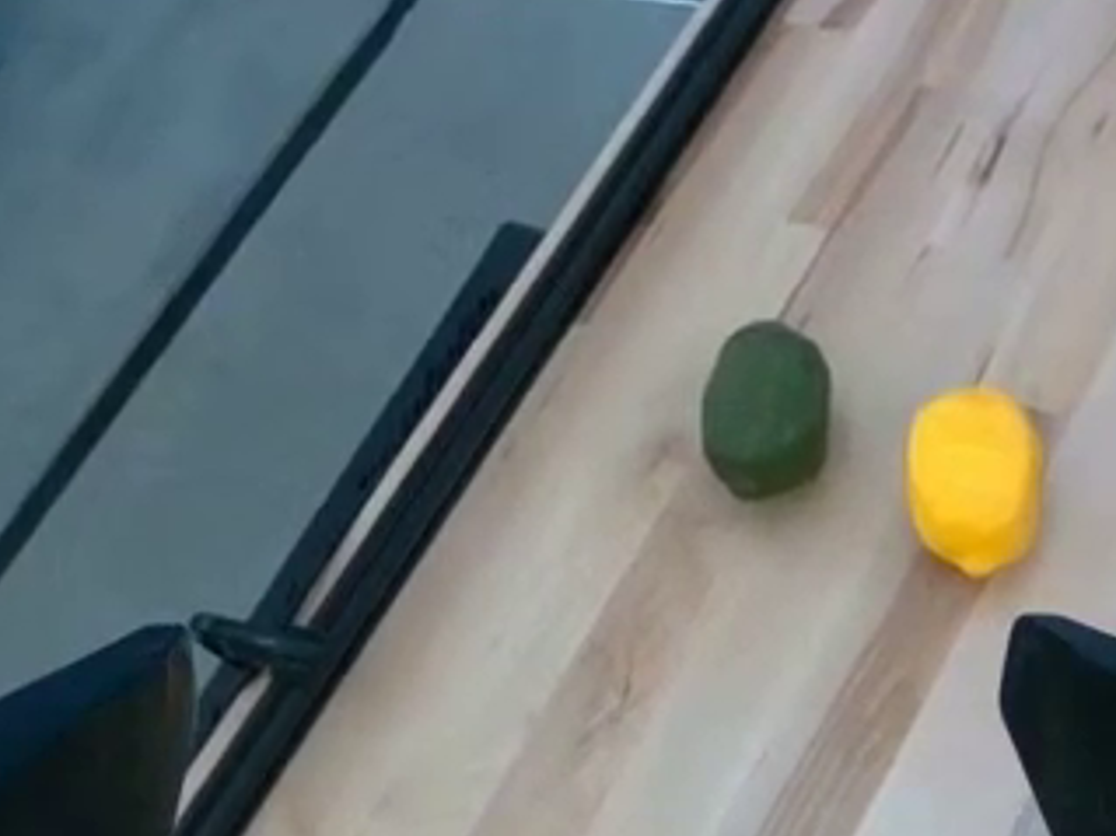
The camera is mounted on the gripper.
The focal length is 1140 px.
Q: How wide is the yellow toy lemon where the fingers would close on it?
A: Approximately 4.4 cm.
Q: What's the overall length of the yellow toy lemon?
A: 6.8 cm, roughly.
Q: At what distance from the camera does the yellow toy lemon appear?
A: It's 40.2 cm away.
